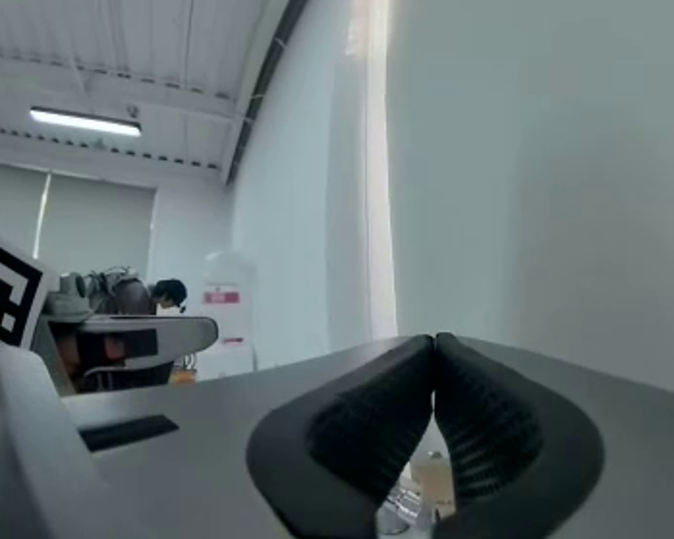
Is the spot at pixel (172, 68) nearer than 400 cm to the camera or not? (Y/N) Y.
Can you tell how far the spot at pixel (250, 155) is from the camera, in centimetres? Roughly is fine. 262 cm.
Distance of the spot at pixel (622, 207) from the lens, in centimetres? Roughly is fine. 24 cm.
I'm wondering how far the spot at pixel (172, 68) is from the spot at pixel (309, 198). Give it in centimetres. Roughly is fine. 257 cm.
